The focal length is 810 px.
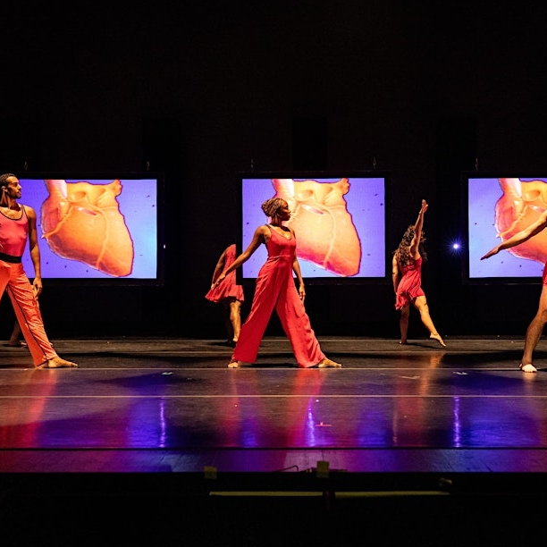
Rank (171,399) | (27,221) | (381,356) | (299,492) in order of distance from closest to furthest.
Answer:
(299,492), (171,399), (27,221), (381,356)

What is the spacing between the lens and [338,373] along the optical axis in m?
7.46

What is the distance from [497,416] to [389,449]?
1.34 metres

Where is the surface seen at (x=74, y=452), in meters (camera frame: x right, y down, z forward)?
(-0.98, 0.88, 3.97)

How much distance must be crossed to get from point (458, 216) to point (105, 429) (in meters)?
9.55

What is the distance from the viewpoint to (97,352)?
31.9 feet

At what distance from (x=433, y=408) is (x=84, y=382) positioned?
3.03 metres

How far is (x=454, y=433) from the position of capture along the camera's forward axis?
4529mm

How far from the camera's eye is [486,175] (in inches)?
470

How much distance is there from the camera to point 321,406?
18.0 feet

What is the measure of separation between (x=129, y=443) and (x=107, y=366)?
13.4ft

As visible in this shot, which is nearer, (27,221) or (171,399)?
(171,399)

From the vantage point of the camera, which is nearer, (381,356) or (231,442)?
(231,442)

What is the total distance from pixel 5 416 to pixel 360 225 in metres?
7.80

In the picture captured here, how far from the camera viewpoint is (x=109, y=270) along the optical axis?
12.1 m

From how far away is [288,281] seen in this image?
25.4 feet

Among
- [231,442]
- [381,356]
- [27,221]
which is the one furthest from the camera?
[381,356]

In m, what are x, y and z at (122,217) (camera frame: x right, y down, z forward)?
(-2.28, -0.84, 12.15)

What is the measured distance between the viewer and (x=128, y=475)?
3.48 m

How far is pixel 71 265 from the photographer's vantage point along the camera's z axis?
39.7 feet

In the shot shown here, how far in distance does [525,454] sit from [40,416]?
292 centimetres

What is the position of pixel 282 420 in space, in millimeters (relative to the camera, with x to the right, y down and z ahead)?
(57, 895, 4923)
